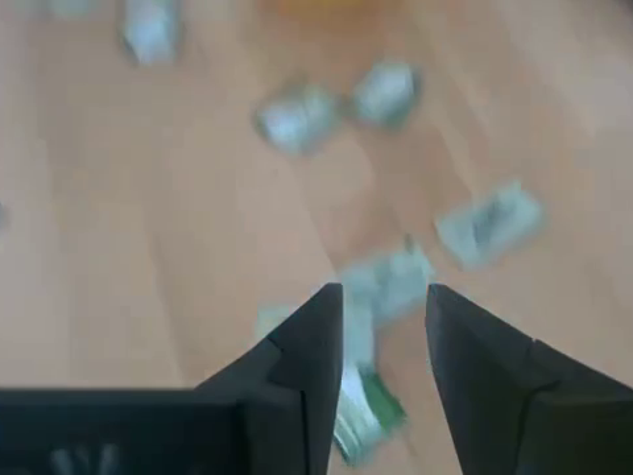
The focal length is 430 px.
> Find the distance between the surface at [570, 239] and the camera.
Its depth is about 24.0 cm.
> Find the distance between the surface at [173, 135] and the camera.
Its depth is about 27.5 cm.
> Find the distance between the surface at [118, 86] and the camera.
Its depth is about 29.1 cm.
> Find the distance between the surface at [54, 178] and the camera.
Its depth is about 26.5 cm.
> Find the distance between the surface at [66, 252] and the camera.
Its depth is about 24.7 cm.
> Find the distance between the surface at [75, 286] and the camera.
Its depth is about 23.9 cm.
